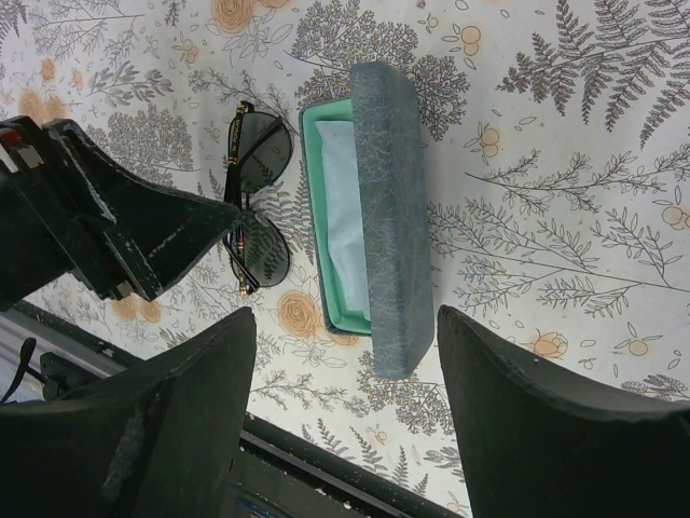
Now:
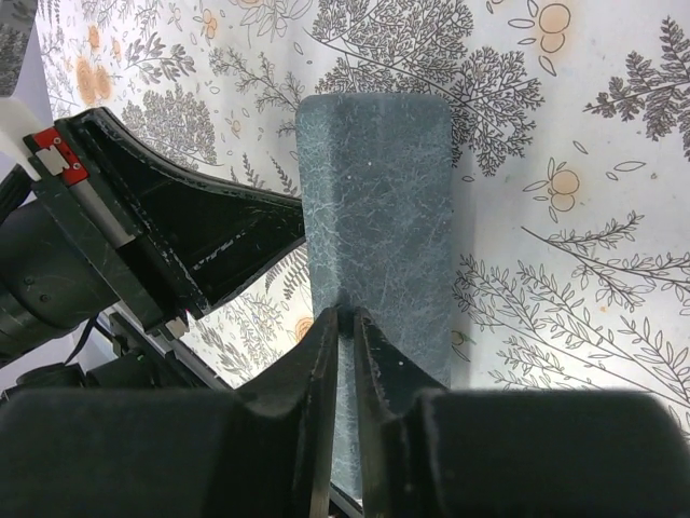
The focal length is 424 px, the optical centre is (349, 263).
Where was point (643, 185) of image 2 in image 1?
[537, 131]
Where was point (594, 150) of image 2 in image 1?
[505, 113]
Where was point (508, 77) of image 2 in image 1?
[445, 72]
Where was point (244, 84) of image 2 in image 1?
[225, 97]
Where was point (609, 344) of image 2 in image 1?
[533, 243]
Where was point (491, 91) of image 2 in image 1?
[434, 83]
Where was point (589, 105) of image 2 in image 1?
[498, 85]
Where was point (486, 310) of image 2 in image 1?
[446, 241]
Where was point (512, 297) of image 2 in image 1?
[464, 226]
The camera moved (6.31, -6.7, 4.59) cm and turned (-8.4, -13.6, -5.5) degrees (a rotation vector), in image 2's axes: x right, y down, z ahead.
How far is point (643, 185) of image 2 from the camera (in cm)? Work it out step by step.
Same point in image 1: (537, 131)
Lens distortion: small
Without the rotation = (537, 131) rotated by (8.4, 13.6, 5.5) degrees = (711, 59)
Shift in y = 59 - 185 = -126 px
Pixels from centre = 59 - 263 = -204 px
Depth = (focal length × move down - pixels from centre × move ahead) / shift = (424 × (-6.7) - (-204) × 4.59) / (-126) = (-2840.8 - (-936.36)) / (-126) = -1904.44 / (-126) = 15.1 cm
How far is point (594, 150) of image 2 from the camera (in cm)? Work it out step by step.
Same point in image 1: (505, 113)
Lens distortion: small
Without the rotation = (505, 113) rotated by (8.4, 13.6, 5.5) degrees = (671, 36)
Shift in y = 36 - 150 = -114 px
Pixels from centre = 36 - 263 = -227 px
Depth = (focal length × move down - pixels from centre × move ahead) / shift = (424 × (-6.7) - (-227) × 4.59) / (-114) = (-2840.8 - (-1041.93)) / (-114) = -1798.87 / (-114) = 15.8 cm
